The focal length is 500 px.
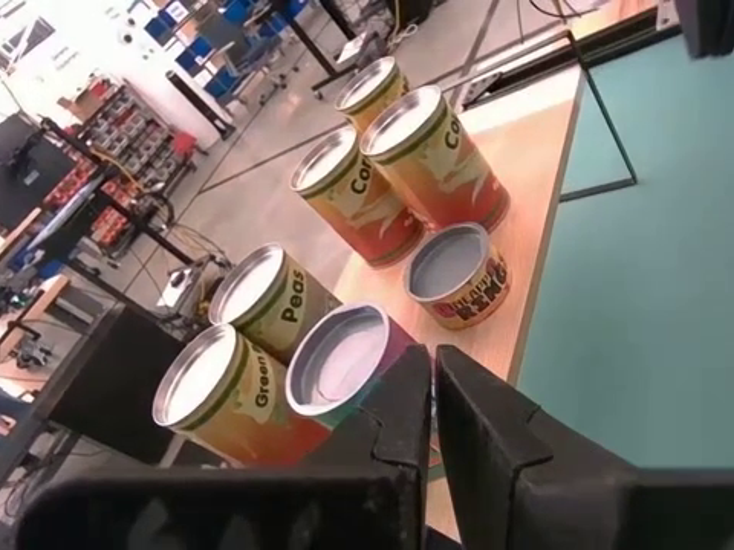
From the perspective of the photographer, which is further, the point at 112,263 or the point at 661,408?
the point at 112,263

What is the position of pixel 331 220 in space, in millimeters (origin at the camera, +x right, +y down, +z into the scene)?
(-28, -43, 392)

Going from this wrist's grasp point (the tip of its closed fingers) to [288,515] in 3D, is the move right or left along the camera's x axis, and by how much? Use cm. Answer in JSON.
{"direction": "left", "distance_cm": 2.0}

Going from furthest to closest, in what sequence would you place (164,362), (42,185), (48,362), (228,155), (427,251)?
(228,155), (48,362), (42,185), (164,362), (427,251)

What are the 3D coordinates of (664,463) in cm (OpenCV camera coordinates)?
(20.2, 12.8, 32.4)

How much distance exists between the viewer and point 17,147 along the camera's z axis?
2.784 meters

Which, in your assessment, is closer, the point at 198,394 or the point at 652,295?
the point at 198,394

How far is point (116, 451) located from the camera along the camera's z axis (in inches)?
94.38

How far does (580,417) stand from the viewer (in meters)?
0.381

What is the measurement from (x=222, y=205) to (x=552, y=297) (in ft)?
14.144

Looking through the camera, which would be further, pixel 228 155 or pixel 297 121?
pixel 228 155

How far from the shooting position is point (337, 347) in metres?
0.256

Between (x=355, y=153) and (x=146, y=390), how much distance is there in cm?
242.0

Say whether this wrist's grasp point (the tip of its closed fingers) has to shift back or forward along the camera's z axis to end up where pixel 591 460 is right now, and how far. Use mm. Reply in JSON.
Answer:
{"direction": "back", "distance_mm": 52}

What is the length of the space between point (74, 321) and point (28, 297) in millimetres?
274

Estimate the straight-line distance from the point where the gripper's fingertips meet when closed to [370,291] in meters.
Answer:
0.301

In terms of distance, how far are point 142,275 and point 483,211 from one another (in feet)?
12.996

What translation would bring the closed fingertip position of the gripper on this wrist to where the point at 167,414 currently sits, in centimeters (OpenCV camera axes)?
(-12.7, 5.9, 17.3)

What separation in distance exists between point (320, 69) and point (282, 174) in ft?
5.413

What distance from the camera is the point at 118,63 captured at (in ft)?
16.530

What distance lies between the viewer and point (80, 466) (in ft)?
8.786

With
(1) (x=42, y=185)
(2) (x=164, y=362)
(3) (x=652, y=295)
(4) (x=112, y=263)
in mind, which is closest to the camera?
(3) (x=652, y=295)

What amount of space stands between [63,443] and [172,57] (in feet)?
13.575

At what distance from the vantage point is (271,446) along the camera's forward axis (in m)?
0.289

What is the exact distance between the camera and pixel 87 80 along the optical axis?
4.899m

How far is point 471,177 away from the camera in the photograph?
33.8 centimetres

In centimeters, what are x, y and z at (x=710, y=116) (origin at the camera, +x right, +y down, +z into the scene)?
(34.8, -16.1, 48.5)
